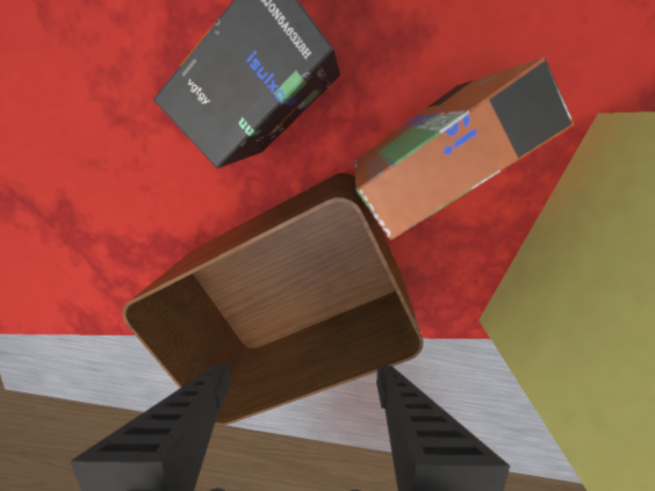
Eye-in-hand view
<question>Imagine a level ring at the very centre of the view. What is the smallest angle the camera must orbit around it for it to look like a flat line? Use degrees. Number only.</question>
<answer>70</answer>
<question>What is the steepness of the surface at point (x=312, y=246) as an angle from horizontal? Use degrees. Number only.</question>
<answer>0</answer>
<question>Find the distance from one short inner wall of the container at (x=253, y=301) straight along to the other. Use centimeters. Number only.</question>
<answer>13.0</answer>
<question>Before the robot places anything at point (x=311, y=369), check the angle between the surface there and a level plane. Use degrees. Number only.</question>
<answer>90</answer>
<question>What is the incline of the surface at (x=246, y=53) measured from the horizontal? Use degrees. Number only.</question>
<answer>0</answer>
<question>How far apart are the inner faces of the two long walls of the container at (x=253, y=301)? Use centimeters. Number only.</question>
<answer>8.7</answer>
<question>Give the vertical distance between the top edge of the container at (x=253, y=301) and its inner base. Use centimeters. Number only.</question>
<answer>7.4</answer>
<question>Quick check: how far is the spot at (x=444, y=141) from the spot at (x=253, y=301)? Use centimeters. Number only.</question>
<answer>17.8</answer>
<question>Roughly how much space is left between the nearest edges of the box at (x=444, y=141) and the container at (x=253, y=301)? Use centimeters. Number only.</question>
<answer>0.5</answer>
